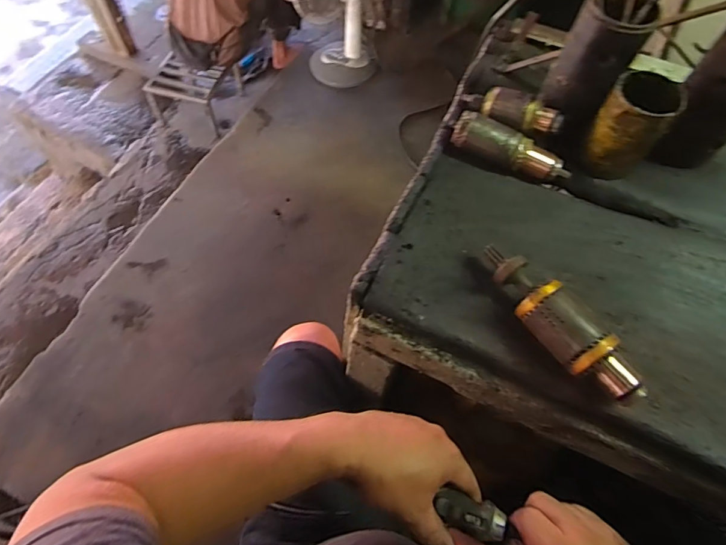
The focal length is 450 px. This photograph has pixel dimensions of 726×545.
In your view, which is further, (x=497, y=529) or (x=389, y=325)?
(x=389, y=325)

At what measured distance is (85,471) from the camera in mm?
368

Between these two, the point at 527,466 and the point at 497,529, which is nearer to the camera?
the point at 497,529

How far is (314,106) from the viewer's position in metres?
1.892

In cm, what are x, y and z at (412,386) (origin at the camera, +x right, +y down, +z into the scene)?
(7.9, 18.6, 75.2)

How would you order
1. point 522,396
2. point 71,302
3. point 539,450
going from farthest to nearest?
point 71,302, point 539,450, point 522,396

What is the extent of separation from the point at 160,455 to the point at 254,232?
4.046 ft

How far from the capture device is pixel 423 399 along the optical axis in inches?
29.58

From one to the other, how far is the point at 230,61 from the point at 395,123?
0.832m

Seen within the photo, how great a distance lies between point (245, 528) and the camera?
0.607 metres

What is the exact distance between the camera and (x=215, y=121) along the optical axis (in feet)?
6.816

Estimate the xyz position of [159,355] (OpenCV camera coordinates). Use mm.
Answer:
(-596, 241, 1288)

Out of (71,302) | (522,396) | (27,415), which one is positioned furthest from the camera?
(71,302)

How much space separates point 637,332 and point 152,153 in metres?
2.071

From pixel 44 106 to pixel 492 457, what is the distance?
2.551 m

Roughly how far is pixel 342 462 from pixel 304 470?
3.3cm

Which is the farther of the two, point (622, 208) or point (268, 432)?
point (622, 208)

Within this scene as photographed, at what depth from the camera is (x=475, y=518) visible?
41.8 cm

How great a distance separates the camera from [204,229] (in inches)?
59.94

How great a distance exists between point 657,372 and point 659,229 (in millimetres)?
194

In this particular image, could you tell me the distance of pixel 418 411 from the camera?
74.8cm

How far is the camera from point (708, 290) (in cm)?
55.3

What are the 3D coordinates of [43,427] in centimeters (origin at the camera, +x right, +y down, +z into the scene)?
(-84.5, 40.7, 115.9)
